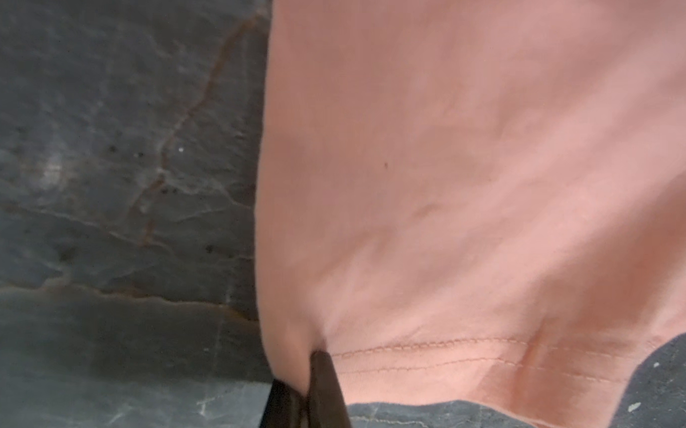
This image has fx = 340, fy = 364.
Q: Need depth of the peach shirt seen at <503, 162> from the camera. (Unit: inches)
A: Maybe 3.4in.
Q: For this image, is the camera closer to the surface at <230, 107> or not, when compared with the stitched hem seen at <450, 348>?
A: yes
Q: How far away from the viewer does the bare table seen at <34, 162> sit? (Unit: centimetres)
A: That's 5.4cm.
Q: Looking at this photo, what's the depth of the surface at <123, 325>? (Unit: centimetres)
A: It's about 7.4cm away.
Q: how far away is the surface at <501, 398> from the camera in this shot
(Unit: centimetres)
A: 13.6cm from the camera.
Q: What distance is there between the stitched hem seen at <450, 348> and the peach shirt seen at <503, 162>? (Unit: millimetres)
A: Close to 60mm.
